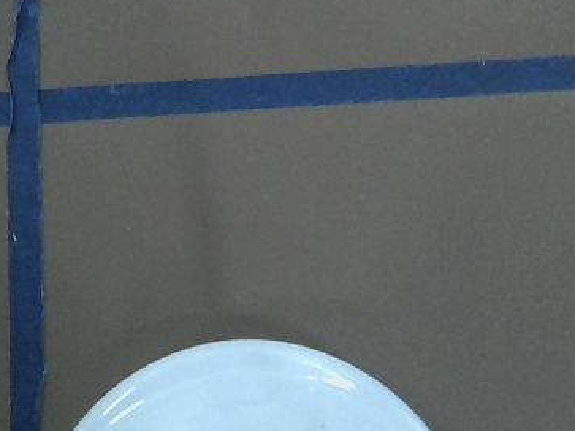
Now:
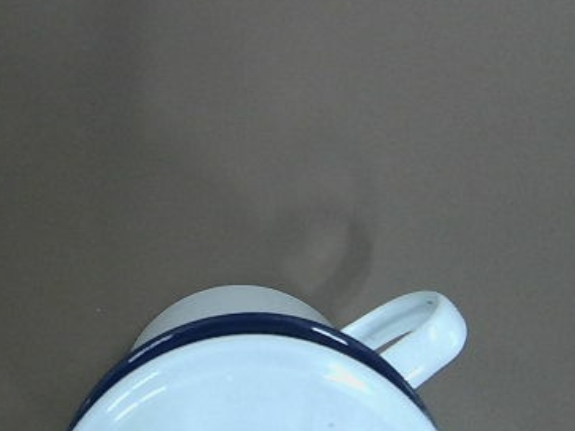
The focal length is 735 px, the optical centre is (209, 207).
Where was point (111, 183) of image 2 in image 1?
out of view
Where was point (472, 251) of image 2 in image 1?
out of view
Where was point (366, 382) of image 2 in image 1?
moved
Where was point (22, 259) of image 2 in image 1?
out of view
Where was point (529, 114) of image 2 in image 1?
out of view
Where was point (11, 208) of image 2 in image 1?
out of view
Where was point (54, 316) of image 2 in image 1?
out of view
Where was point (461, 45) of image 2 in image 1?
out of view
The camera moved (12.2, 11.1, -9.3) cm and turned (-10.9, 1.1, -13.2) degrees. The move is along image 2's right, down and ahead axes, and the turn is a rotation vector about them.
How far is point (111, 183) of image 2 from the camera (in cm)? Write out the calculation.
In image 1: out of view, so can't triangulate
Estimated depth ≈ 29.8 cm
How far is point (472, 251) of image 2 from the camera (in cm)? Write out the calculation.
In image 1: out of view, so can't triangulate
Estimated depth ≈ 29.7 cm
